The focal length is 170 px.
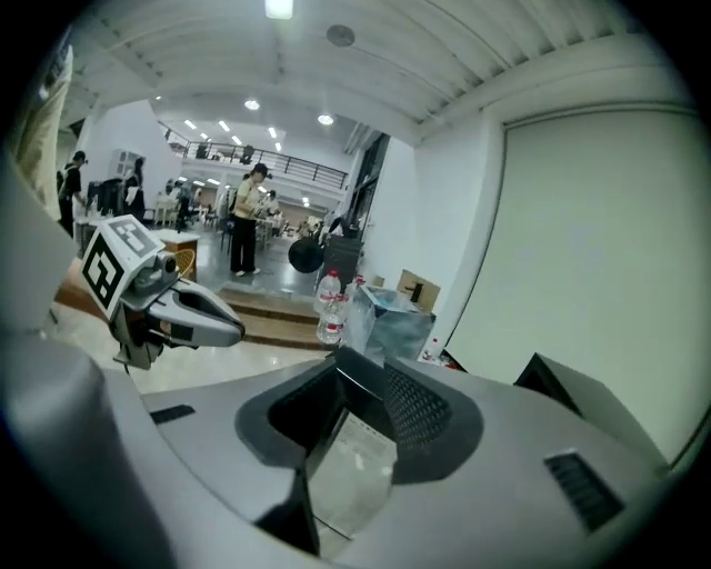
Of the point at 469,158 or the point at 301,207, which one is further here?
the point at 301,207

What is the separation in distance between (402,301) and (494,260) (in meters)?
0.810

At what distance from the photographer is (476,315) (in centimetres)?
111.0

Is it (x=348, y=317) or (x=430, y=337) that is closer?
(x=430, y=337)

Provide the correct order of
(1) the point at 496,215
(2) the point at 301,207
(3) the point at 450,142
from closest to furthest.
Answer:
1. (1) the point at 496,215
2. (3) the point at 450,142
3. (2) the point at 301,207

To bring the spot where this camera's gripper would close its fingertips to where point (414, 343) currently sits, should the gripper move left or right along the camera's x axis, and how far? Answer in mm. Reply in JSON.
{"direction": "right", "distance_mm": 448}

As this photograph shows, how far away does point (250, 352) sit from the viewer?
4.196ft

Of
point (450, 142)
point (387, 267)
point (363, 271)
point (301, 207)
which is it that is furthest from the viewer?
point (301, 207)

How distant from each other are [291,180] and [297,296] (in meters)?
5.459

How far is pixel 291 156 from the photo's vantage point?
5175mm

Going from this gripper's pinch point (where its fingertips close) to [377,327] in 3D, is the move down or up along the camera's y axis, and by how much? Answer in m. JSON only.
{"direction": "down", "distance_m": 0.273}

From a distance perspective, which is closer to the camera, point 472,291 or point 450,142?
point 472,291

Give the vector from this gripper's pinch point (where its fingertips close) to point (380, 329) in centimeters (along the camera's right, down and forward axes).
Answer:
(15.2, 29.2, 97.6)

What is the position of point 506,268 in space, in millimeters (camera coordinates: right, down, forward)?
(1019, -62, 946)

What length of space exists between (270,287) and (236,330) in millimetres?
2490

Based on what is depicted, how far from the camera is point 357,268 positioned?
2631 mm

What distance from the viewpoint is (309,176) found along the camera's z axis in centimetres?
567.6

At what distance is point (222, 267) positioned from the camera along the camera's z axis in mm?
2412

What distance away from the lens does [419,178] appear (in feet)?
5.911

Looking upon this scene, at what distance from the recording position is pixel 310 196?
6.003m

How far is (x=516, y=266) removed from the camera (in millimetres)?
881

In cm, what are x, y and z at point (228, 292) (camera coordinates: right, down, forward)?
(-155.1, 18.5, 171.4)

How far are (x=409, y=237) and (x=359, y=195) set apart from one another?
13.241 ft

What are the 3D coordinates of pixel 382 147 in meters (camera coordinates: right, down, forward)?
(0.681, -3.670, 4.042)

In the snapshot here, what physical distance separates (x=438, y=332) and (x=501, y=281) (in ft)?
2.010

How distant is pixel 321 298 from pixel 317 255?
0.729 meters

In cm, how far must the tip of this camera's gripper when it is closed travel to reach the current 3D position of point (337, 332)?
160.6
